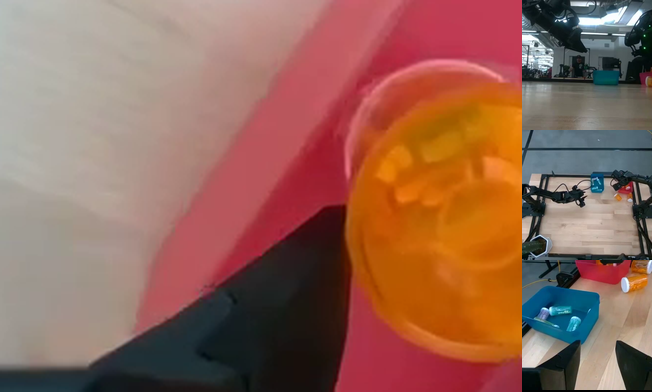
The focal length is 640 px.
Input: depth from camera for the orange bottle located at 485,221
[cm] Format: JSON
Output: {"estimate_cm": 8.1}
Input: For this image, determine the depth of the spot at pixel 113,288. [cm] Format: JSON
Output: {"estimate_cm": 17.0}
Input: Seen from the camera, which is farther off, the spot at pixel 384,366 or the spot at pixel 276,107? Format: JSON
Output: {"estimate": "spot at pixel 384,366"}
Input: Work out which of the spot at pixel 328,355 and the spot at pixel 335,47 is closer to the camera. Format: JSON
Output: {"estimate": "spot at pixel 328,355"}
